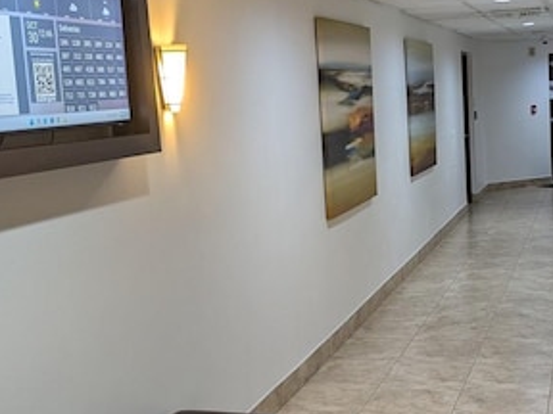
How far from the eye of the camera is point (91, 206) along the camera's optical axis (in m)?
2.89

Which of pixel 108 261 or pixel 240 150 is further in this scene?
pixel 240 150

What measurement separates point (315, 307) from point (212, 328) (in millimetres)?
1399

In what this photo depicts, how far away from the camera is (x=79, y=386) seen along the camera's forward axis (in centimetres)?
282

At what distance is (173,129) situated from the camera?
343 cm

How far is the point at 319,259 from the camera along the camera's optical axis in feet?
16.8

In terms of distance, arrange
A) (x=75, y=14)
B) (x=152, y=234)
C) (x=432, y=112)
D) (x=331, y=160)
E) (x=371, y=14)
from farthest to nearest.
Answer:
(x=432, y=112) > (x=371, y=14) > (x=331, y=160) > (x=152, y=234) > (x=75, y=14)

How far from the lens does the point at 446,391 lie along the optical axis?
460cm

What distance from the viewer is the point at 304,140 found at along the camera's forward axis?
193 inches

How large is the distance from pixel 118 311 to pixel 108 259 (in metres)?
0.20

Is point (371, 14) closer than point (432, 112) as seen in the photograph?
Yes

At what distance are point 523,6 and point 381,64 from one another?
1581 millimetres

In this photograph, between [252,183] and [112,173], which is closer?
[112,173]

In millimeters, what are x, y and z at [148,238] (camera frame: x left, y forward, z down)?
(480, 3251, 119)

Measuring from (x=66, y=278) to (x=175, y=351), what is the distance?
0.81 meters

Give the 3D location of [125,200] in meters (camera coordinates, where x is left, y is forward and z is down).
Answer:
(0.54, 3.10, -0.03)

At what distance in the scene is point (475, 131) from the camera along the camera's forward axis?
12443mm

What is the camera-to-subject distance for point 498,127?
12656 mm

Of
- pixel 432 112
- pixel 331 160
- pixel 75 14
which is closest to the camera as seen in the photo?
pixel 75 14

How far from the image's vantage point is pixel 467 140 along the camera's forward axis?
11.5m

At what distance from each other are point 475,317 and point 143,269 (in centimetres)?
347

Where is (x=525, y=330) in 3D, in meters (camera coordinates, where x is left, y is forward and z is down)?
(-1.69, 5.61, 0.84)

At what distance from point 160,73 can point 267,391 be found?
73.5 inches
